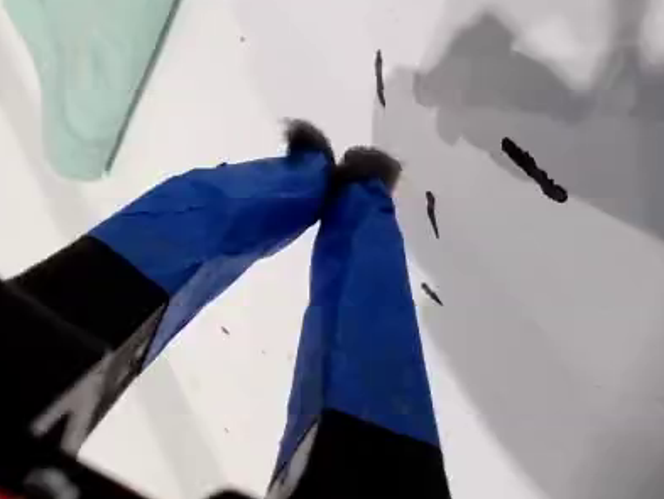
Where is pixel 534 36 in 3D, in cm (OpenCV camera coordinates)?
(3.4, -3.6, 14.2)

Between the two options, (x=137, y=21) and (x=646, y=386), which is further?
(x=137, y=21)

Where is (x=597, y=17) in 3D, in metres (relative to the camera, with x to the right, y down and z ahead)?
(0.042, -0.037, 0.133)

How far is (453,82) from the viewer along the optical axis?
157 millimetres

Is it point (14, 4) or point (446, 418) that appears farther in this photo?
point (14, 4)

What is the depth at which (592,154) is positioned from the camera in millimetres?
138

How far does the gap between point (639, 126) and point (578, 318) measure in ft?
0.118

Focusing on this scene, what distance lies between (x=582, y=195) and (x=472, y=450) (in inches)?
2.51

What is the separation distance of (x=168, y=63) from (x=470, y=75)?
108mm

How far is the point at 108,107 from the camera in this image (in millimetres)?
260

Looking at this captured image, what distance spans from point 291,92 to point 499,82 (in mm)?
60

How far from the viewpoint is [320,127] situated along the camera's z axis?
0.619ft

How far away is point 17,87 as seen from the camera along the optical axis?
0.328 meters

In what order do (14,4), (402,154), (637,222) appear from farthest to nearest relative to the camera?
(14,4) → (402,154) → (637,222)

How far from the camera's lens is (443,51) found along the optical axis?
15.7cm

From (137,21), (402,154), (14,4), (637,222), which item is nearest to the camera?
(637,222)

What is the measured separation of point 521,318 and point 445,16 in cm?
5.9

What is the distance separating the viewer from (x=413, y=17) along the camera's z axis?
0.161 metres

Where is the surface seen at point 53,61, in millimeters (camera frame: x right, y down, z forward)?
(-95, -64, 283)

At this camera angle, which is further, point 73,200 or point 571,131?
point 73,200

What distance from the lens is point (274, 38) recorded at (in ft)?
0.636

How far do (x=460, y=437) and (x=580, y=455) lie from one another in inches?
1.18

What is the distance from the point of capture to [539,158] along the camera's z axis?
146 mm
